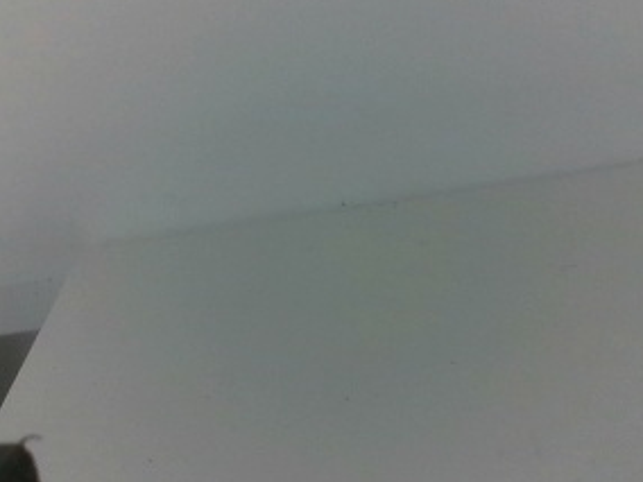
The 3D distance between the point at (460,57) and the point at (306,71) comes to 91 mm.
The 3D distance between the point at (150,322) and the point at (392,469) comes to 196 mm.
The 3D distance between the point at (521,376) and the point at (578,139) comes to 224 mm.
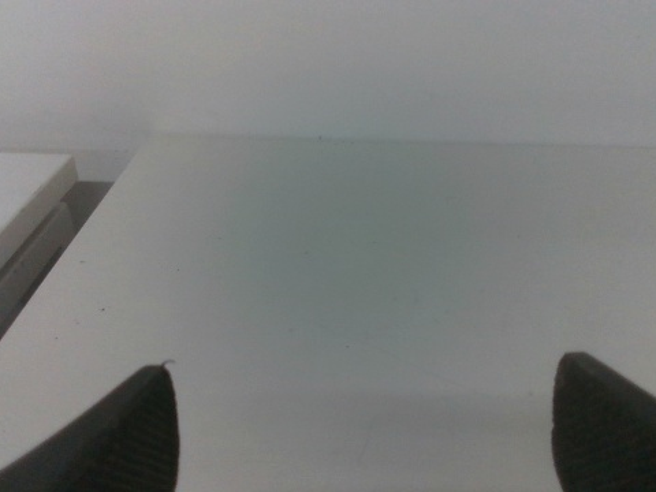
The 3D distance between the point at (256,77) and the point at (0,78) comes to 244 mm.
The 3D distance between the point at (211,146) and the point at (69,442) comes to 548 mm.
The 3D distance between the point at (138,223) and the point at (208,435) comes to 226 mm.
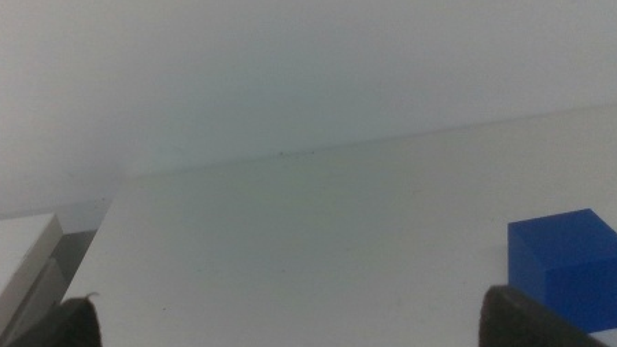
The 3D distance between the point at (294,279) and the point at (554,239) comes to 179 mm.
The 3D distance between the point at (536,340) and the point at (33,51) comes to 591 mm.
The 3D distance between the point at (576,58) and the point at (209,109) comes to 361 mm.
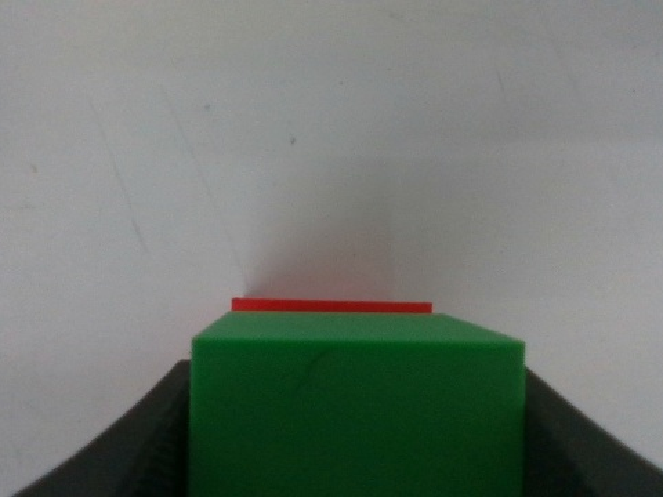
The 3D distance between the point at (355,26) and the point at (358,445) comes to 161 mm.
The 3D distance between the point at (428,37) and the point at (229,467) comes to 170 mm.
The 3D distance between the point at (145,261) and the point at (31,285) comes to 35 mm.
